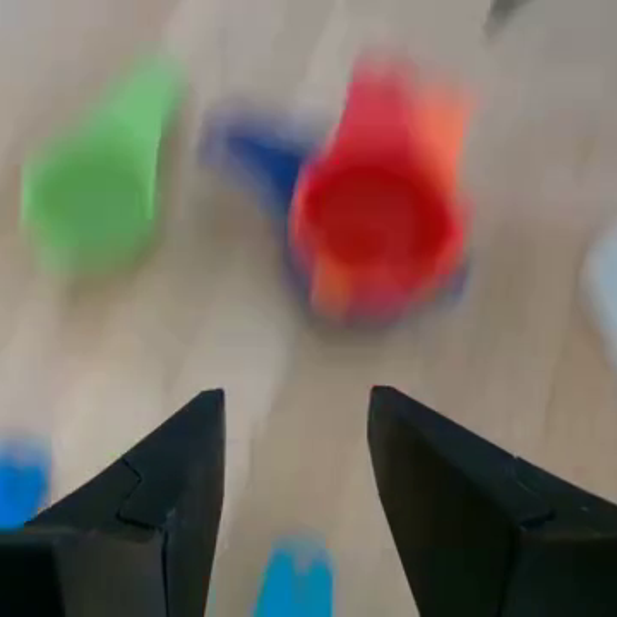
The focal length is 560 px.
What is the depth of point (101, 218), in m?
0.298
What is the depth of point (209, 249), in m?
0.302
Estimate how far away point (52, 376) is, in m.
0.275
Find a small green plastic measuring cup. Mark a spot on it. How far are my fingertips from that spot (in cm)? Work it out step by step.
Where the fingertips would meet: at (299, 411), depth ~ 11.0 cm
Small green plastic measuring cup: at (89, 177), depth ~ 29.8 cm
Forward = object depth - fingertip depth = 29.8 - 11.0 = 18.8 cm
Right of the fingertips ~ -9.5 cm
Down from the fingertips ~ -9.3 cm
Straight-line distance = sqrt(forward**2 + right**2 + down**2) = sqrt(18.8**2 + (-9.5)**2 + (-9.3)**2) = 23.0 cm
